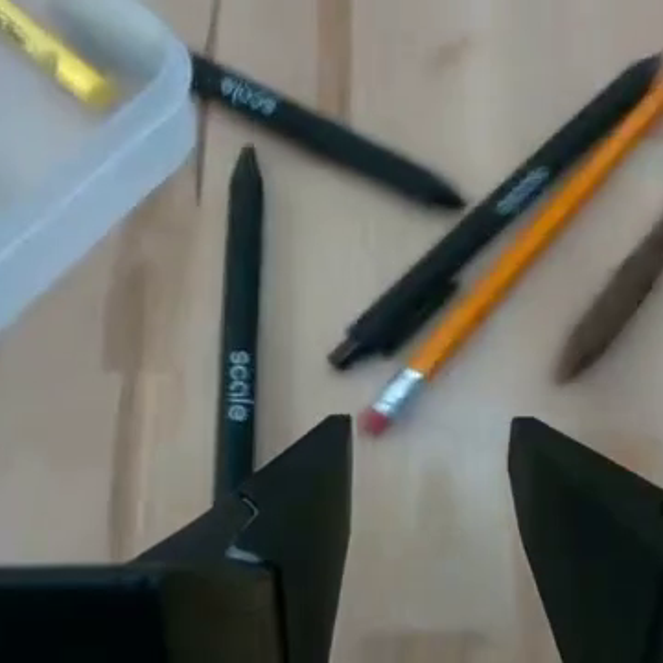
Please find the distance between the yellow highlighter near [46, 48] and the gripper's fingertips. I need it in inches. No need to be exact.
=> 7 inches
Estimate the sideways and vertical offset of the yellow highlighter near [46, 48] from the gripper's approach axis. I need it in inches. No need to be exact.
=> left 4 inches, up 3 inches
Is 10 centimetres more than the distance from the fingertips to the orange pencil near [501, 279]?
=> yep
